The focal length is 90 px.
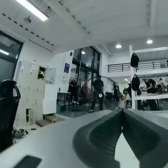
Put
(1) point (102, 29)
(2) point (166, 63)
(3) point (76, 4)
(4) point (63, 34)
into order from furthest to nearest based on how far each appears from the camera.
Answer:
(2) point (166, 63) → (4) point (63, 34) → (1) point (102, 29) → (3) point (76, 4)

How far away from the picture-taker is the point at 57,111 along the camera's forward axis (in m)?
3.505

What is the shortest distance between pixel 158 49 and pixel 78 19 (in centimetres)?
209.3

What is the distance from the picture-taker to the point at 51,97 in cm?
337.5

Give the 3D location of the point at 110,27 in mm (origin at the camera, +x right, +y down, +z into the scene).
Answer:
(629, -1590, 2024)

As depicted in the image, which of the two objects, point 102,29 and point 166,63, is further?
point 166,63

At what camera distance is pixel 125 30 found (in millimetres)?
1903

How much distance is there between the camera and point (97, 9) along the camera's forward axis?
5.071 feet

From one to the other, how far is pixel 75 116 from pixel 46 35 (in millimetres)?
2964

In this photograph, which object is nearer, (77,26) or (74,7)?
(74,7)

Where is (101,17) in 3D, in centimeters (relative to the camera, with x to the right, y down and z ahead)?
(31.3, -163.9, 176.0)

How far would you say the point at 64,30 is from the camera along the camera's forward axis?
8.364 ft

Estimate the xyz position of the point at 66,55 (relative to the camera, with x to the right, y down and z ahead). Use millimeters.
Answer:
(-955, -1380, 4460)

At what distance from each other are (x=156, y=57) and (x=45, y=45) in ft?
12.875

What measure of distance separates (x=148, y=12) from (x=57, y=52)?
144.15 inches

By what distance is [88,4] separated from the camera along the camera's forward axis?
144.2cm

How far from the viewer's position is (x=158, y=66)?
5.529 meters

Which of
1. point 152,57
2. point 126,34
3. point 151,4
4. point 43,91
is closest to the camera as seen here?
point 151,4

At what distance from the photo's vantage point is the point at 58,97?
13.258ft

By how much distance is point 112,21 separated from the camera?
180.1 cm

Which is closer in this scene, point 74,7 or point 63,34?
point 74,7

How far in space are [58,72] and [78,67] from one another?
1.721 meters

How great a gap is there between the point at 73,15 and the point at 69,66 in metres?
2.913
